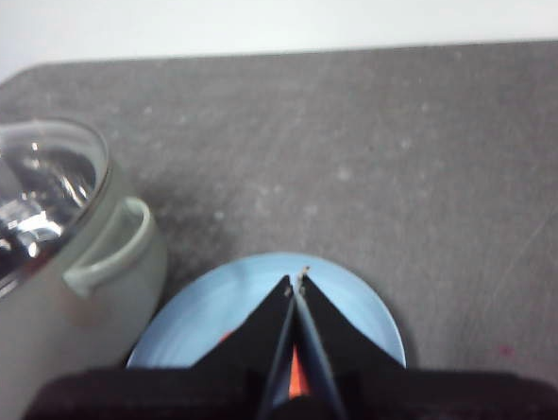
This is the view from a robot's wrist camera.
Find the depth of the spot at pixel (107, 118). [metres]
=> 0.693 meters.
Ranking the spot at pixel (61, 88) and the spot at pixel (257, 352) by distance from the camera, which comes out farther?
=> The spot at pixel (61, 88).
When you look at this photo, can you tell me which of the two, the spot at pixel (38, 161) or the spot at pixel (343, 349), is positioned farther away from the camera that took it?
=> The spot at pixel (38, 161).
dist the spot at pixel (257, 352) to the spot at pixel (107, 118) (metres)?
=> 0.688 meters.
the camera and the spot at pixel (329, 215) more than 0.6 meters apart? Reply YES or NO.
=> NO.
